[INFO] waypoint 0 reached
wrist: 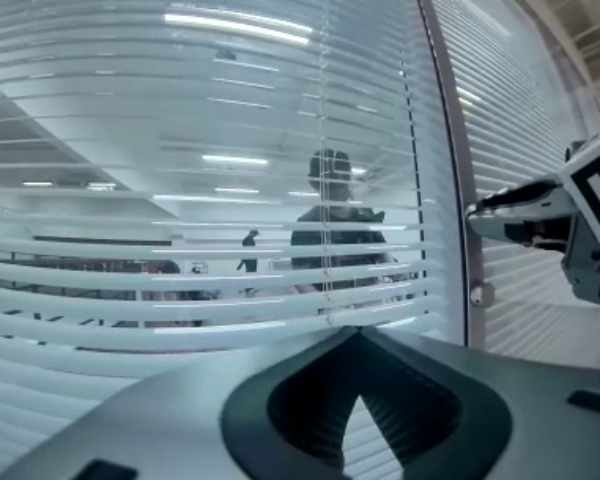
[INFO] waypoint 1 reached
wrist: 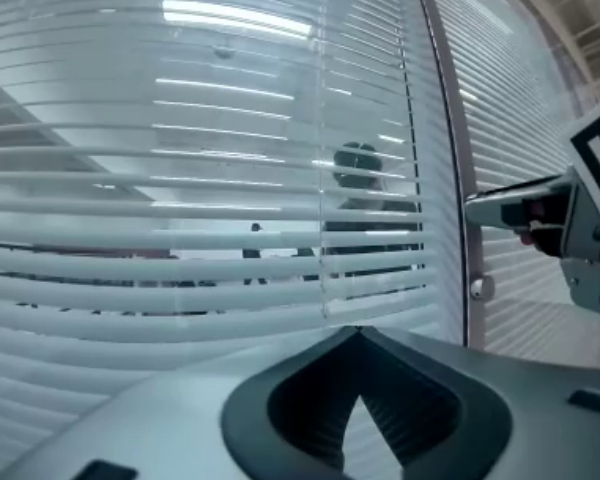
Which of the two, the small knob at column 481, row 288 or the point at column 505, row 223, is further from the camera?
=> small knob at column 481, row 288
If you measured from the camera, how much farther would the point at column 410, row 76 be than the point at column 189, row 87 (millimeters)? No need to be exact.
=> 51
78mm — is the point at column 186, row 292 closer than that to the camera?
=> no
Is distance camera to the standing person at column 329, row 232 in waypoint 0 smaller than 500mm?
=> yes
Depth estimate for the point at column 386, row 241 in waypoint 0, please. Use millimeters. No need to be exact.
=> 214
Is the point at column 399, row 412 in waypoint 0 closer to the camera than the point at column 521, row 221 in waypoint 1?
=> yes
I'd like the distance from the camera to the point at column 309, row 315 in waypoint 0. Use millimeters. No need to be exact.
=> 191
